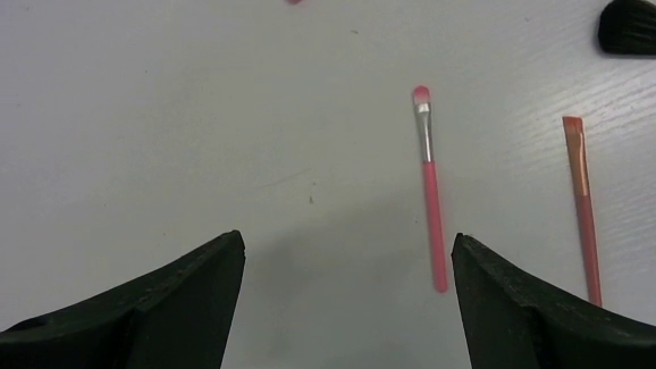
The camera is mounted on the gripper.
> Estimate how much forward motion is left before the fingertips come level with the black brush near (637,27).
Close to 0.097 metres.
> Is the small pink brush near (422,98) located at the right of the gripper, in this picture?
yes
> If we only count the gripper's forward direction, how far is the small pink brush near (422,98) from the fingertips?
Approximately 0.099 metres.
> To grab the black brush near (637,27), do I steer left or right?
The answer is right.
